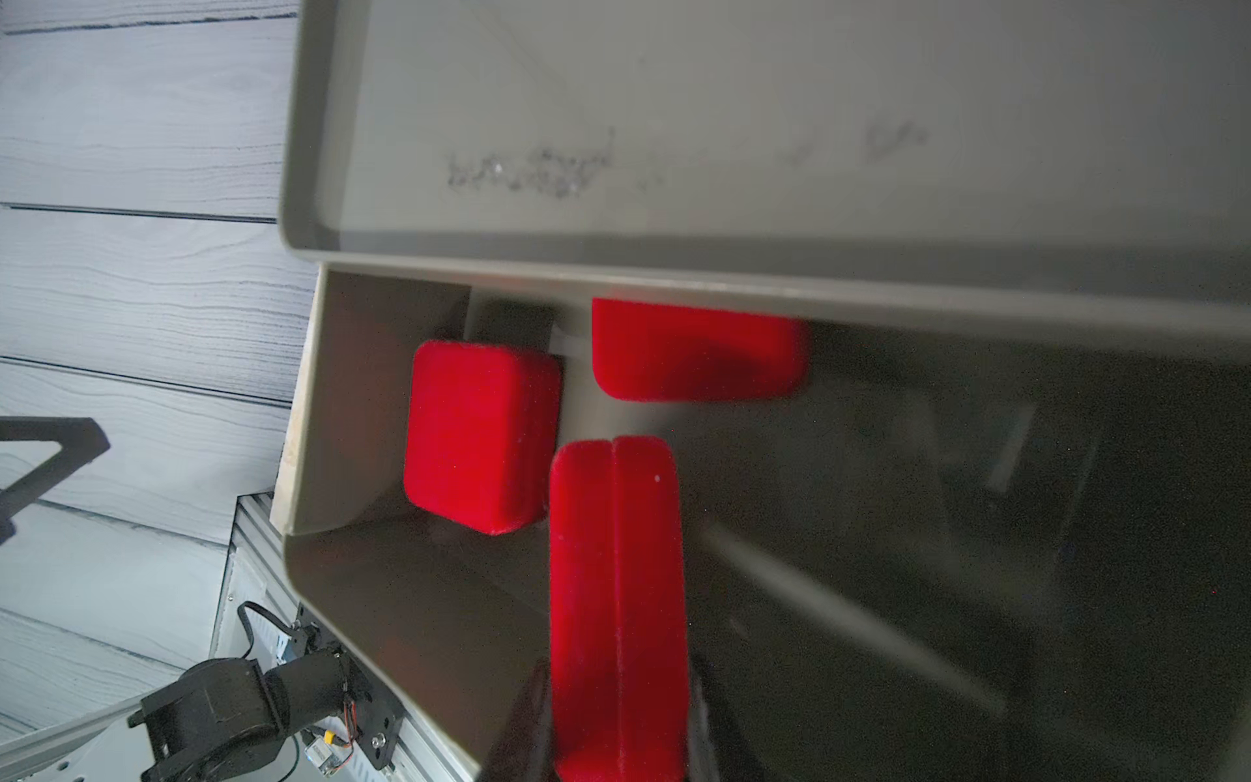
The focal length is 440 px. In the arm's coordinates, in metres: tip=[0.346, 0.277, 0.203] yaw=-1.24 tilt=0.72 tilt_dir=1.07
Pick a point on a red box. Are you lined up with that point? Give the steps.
Red box: at (616, 576)
Going straight down, the gripper lands at: (681, 613)
Error right in the picture: about 0.011 m, after correcting for the viewing angle (in raw pixels, the point is left of the landing spot)
Error up in the picture: about 0.025 m
Picture right, in the arm's axes = (cos(yaw), sin(yaw)) = (cos(-1.24), sin(-1.24)) = (0.325, -0.946)
Picture up, in the arm's axes = (-sin(yaw), cos(yaw)) = (0.946, 0.325)
Move = error right * picture right + error up * picture up = 0.011 * (0.325, -0.946) + 0.025 * (0.946, 0.325) = (0.027, -0.002) m
Goal = tip + move = (0.346, 0.277) + (0.027, -0.002) = (0.373, 0.275) m
Length of the move = sqrt(0.027^2 + (-0.002)^2) = 0.027 m
Lined up (within 0.02 m)? 0.027 >= 0.02, so no
